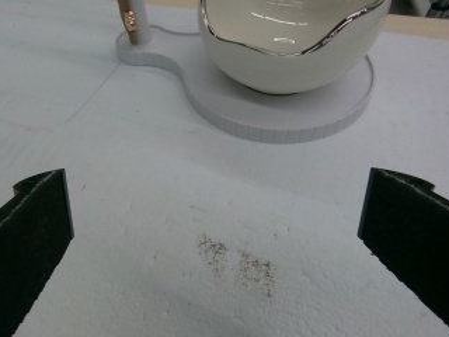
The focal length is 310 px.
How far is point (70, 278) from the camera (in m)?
0.190
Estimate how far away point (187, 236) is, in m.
0.201
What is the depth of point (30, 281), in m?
0.069
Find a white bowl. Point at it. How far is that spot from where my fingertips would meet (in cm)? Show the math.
Where the fingertips would meet: at (206, 186), depth ~ 11.2 cm
White bowl: at (284, 45), depth ~ 26.8 cm
Forward = object depth - fingertip depth = 26.8 - 11.2 = 15.6 cm
Right of the fingertips ~ 8.1 cm
Down from the fingertips ~ -11.4 cm
Total distance = sqrt(forward**2 + right**2 + down**2) = sqrt(15.6**2 + 8.1**2 + (-11.4)**2) = 21.0 cm
